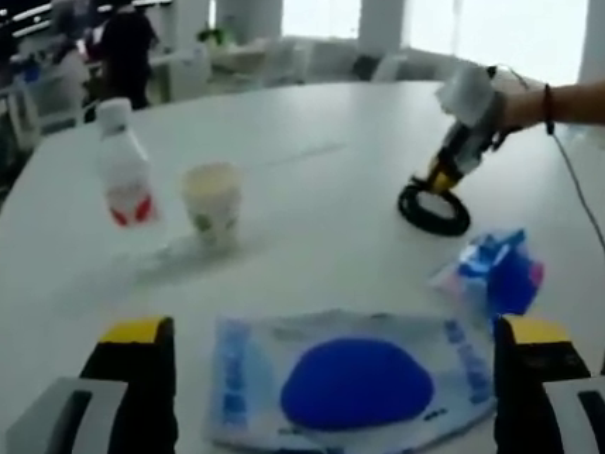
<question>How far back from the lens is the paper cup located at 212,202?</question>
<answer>283 millimetres.</answer>
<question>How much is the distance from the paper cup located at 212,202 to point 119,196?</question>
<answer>93 millimetres.</answer>
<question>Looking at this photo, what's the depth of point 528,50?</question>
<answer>1483 millimetres.</answer>
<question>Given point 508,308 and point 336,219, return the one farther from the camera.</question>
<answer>Point 336,219.</answer>
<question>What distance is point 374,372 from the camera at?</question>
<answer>204 millimetres.</answer>
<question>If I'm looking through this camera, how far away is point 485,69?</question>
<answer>271 millimetres.</answer>
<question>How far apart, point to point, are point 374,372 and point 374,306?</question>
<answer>77 millimetres.</answer>
